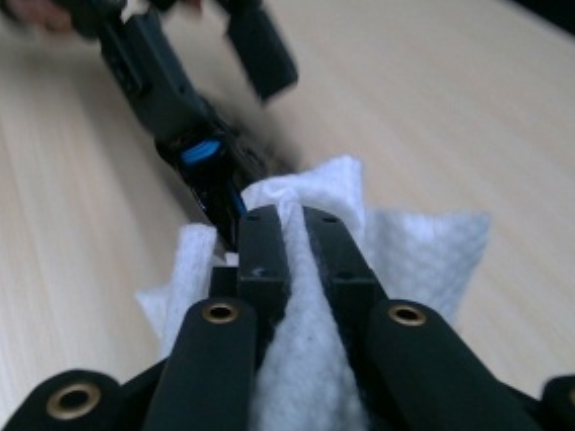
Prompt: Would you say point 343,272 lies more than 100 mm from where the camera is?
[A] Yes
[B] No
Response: [B]

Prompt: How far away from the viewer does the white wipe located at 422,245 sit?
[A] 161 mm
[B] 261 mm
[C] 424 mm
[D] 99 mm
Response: [D]

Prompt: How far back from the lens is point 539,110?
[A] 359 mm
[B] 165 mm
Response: [A]

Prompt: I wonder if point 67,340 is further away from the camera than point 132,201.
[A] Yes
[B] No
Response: [B]

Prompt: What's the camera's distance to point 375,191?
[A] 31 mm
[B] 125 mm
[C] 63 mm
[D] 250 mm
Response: [D]

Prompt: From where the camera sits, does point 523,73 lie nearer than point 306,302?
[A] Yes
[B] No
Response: [B]

